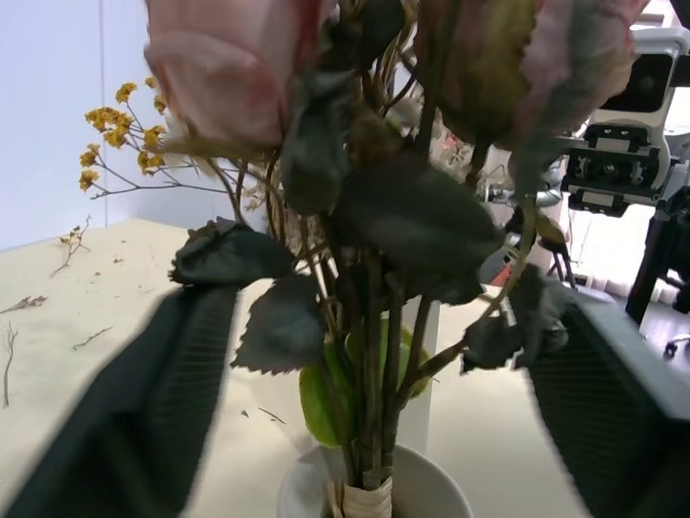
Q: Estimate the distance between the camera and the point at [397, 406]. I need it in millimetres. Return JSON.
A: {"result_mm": 140}
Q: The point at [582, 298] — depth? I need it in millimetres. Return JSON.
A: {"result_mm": 80}
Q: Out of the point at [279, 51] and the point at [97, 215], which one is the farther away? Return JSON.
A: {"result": "point at [97, 215]"}
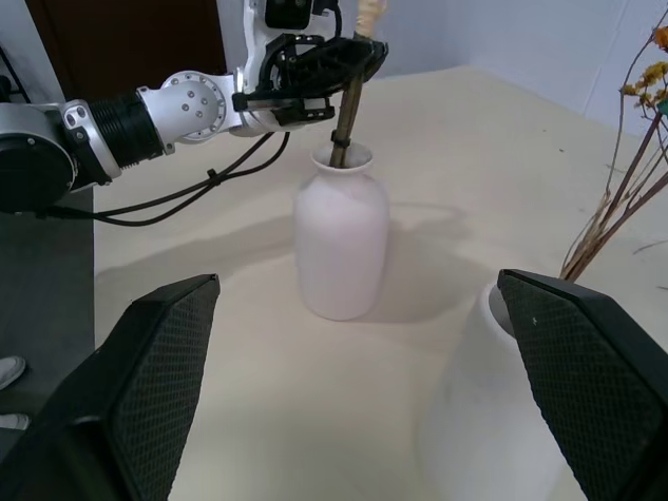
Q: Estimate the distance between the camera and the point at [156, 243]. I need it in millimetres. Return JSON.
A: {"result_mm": 446}
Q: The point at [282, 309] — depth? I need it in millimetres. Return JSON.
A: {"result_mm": 378}
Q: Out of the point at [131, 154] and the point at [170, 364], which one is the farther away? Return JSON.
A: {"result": "point at [131, 154]"}
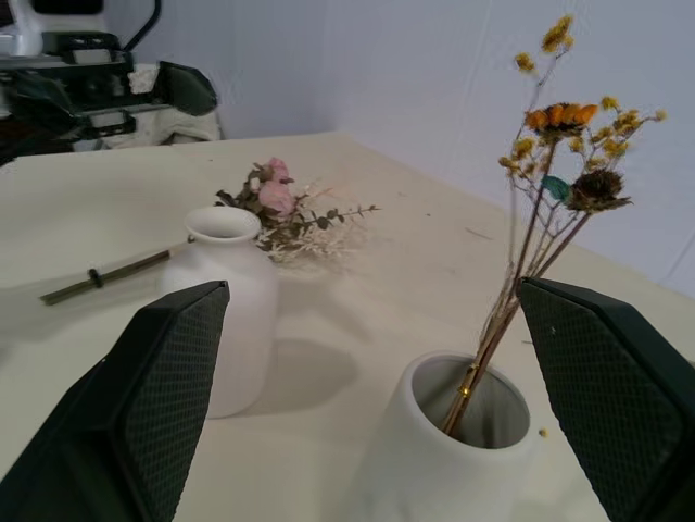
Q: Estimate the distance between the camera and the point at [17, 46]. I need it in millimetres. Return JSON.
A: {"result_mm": 222}
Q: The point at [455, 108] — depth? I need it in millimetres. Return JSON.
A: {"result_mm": 802}
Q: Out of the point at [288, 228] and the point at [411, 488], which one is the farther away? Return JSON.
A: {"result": "point at [288, 228]"}
